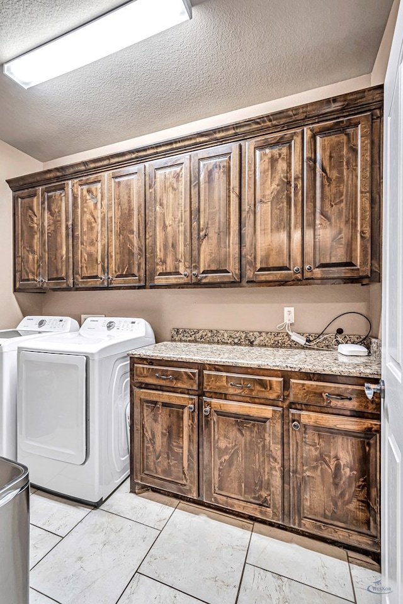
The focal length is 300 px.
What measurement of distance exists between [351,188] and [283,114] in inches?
23.9

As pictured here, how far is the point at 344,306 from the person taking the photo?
2023mm

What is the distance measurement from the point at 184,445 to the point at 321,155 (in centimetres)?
188

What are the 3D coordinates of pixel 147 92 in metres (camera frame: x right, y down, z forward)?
(-0.37, -1.44, 2.06)

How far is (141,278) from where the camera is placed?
2260mm

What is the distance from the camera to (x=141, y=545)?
155 centimetres

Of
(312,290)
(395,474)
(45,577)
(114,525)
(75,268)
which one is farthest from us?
(75,268)

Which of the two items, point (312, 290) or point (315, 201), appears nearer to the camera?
point (315, 201)

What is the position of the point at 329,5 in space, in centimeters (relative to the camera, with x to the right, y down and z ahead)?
(62, -145, 148)

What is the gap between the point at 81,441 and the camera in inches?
72.4

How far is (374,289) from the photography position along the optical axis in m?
1.85

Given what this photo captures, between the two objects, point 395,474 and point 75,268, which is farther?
point 75,268

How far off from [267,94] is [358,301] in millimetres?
1568

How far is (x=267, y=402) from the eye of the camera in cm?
162

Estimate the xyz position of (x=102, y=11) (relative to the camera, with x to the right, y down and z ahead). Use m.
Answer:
(-0.49, -1.45, 1.50)

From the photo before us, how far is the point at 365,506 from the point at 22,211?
3292 mm

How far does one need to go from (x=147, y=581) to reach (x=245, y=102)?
2909mm

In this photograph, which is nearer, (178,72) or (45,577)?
(45,577)

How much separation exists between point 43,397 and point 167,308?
111cm

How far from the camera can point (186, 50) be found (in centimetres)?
172

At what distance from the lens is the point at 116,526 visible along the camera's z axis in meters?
1.68

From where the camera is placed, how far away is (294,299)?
2.15 metres

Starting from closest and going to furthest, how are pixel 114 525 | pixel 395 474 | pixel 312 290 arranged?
pixel 395 474 < pixel 114 525 < pixel 312 290
